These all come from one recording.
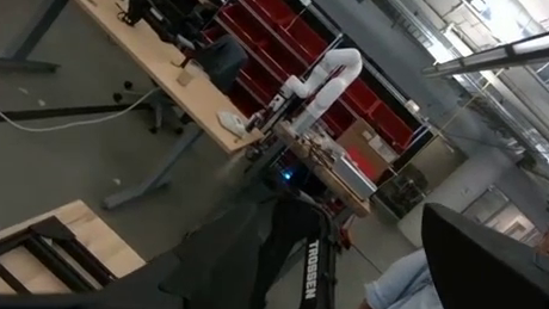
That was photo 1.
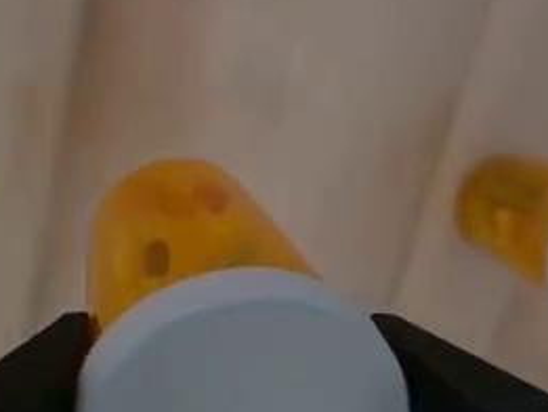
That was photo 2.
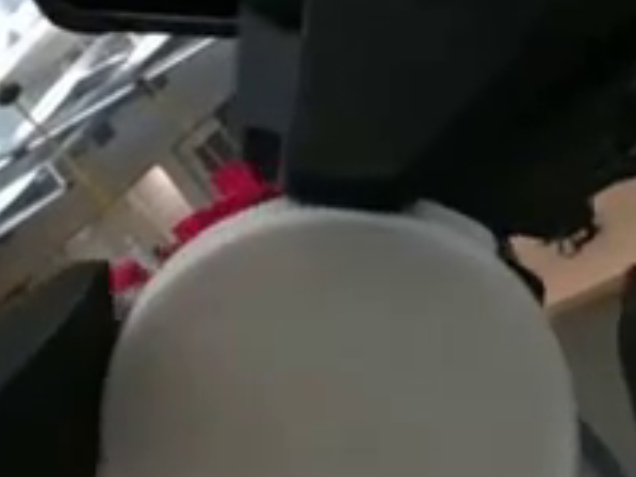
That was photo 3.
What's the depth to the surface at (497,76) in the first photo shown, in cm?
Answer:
394 cm
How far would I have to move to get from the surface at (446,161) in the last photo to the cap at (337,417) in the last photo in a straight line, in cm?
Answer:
3 cm
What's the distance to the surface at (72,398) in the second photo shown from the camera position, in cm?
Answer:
8 cm
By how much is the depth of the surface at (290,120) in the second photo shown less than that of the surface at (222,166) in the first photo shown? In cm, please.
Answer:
348 cm
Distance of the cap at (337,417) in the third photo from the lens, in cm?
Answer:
10 cm
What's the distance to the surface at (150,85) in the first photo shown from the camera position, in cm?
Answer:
387 cm
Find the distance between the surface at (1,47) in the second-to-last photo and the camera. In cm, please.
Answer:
22 cm
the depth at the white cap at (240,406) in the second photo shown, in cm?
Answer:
9 cm
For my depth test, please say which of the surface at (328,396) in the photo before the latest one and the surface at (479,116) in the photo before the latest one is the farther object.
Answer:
the surface at (479,116) in the photo before the latest one
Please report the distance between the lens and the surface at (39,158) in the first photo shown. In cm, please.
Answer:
214 cm
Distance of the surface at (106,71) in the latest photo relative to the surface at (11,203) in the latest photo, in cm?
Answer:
82 cm
